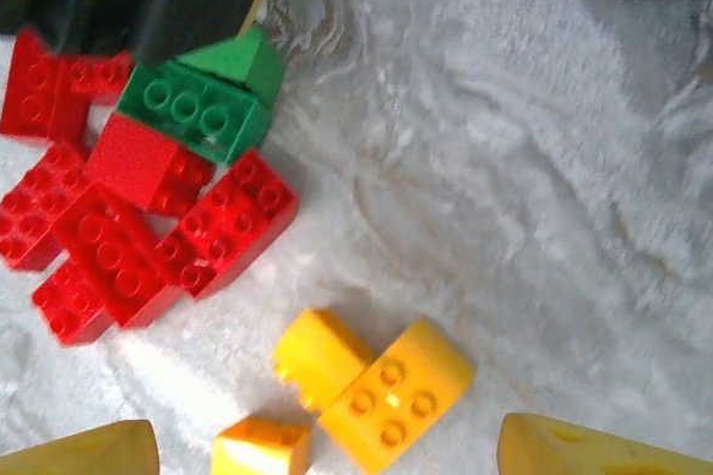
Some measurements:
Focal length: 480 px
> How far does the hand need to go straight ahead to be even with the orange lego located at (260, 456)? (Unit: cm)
The orange lego located at (260, 456): 6.3 centimetres.
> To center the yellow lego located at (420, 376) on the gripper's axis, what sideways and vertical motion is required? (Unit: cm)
Move the gripper 3.7 centimetres right and 4.6 centimetres down.
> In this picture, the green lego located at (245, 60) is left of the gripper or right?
Pretty sure it's left.
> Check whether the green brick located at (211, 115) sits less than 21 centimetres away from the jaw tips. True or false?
True
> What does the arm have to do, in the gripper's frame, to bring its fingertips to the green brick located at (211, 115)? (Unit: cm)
Using the gripper's own axes, the move from the fingertips to the green brick located at (211, 115) is 5.0 centimetres left, 4.0 centimetres up and 14.8 centimetres forward.
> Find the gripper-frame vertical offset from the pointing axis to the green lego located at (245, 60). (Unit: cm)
In the gripper frame, the vertical correction needed to align with the green lego located at (245, 60) is 6.3 centimetres up.
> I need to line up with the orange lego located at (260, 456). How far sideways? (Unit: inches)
Just about 1.0 inches left.
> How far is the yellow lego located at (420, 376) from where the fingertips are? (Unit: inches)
approx 3.8 inches
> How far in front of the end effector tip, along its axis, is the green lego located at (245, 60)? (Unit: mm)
That'd be 144 millimetres.
